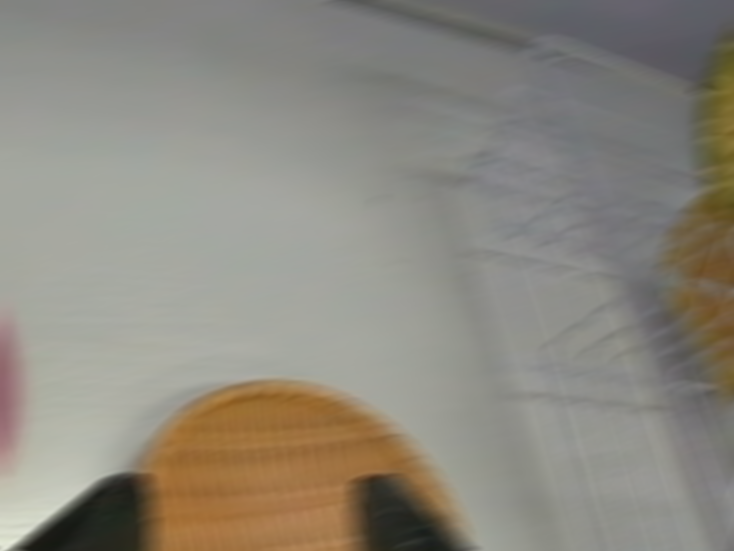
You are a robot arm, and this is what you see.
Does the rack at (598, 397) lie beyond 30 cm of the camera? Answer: yes
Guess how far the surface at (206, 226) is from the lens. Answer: 54.1 cm
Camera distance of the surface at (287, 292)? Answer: 54.4 cm
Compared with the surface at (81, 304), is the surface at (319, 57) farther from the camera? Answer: yes
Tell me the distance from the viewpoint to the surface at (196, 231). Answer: 53.5 cm
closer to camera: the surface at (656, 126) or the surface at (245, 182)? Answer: the surface at (245, 182)
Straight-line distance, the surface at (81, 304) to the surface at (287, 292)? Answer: 12.5 cm
